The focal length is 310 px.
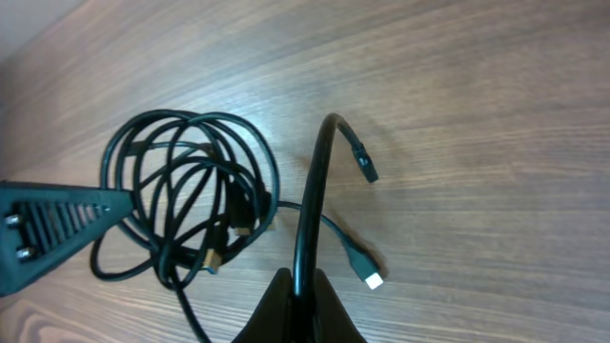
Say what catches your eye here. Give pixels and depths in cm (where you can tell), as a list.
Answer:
- single strand [334,227]
- small dark plug [367,171]: 28.5 cm
- silver-tipped plug [375,279]: 28.0 cm

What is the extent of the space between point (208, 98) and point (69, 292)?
1.528 ft

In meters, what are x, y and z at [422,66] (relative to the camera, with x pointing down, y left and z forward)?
(-0.091, -0.105, 0.268)

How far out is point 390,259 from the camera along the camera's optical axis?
10.91 inches

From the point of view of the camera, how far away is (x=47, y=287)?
0.598 meters

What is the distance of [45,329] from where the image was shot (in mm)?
598

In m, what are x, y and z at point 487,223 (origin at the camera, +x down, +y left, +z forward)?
(0.041, -0.146, 0.241)

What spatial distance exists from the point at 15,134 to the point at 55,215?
27.96 inches

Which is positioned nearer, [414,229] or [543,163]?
[543,163]

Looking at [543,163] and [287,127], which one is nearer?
[543,163]

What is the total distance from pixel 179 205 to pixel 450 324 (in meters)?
0.338

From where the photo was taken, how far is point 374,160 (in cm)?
28.7

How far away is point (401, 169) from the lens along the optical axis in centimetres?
27.4

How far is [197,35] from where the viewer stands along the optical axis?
16.04 inches

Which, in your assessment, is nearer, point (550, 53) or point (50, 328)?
point (550, 53)

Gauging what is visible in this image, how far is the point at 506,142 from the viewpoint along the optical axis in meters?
0.236

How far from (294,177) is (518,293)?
214 millimetres

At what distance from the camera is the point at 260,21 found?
1.169 feet
